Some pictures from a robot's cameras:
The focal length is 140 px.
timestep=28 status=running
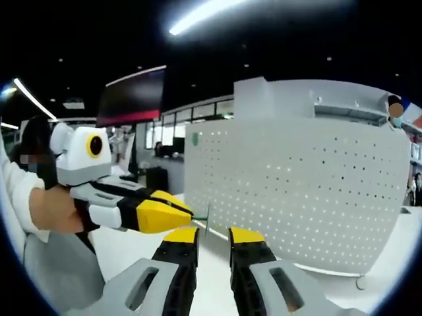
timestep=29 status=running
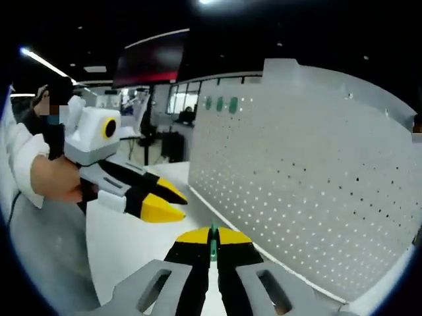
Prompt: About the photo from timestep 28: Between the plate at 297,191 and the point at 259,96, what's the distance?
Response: I get 280.0 cm.

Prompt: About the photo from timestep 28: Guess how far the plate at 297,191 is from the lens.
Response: Maybe 26.3 cm.

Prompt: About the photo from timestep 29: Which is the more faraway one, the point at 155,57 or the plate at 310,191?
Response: Probably the point at 155,57.

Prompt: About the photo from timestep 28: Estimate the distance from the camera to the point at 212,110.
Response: Looks like 419.8 cm.

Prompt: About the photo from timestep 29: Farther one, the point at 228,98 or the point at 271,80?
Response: The point at 271,80 is more distant.

